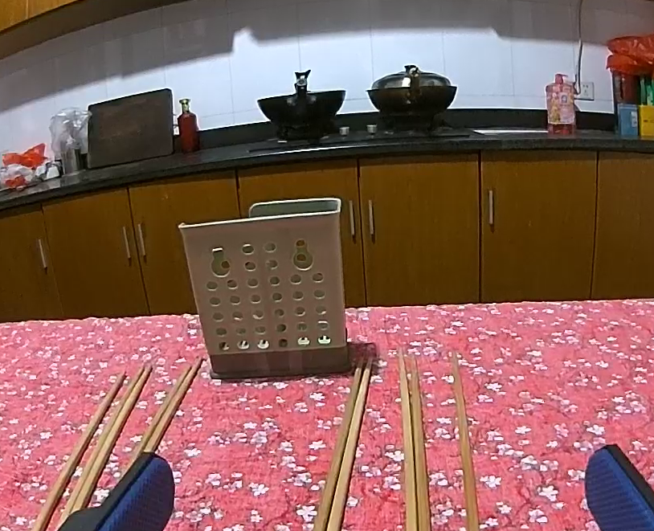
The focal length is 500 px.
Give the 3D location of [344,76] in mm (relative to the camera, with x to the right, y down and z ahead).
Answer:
(58, -788, 1966)

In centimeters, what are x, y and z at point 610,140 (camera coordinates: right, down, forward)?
(93.5, -44.5, 143.8)

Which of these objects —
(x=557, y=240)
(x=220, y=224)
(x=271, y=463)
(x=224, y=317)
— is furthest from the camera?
(x=557, y=240)

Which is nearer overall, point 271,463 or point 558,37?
point 271,463

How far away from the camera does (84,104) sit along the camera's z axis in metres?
2.04

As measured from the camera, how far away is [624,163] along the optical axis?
4.742 feet

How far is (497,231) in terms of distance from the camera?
1.54 metres

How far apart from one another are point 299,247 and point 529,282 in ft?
4.53

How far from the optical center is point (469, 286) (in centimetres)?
160.2

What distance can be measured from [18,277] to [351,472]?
1845mm

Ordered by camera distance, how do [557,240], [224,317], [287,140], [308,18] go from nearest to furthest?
[224,317] < [557,240] < [287,140] < [308,18]

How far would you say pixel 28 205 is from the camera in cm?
159.6

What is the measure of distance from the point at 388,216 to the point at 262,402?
3.971ft

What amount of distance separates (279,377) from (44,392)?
0.816 feet

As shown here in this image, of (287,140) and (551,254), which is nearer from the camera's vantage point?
(551,254)

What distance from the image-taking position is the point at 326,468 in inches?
12.05

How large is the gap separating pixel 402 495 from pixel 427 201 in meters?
1.33

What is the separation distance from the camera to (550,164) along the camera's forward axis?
147.1 cm

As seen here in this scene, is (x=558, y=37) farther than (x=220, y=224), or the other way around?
(x=558, y=37)

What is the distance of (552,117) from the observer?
1.87m

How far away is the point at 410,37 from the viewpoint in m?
1.91

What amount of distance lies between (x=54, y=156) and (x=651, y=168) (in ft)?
8.17

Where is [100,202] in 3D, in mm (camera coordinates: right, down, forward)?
(-780, -229, 1576)
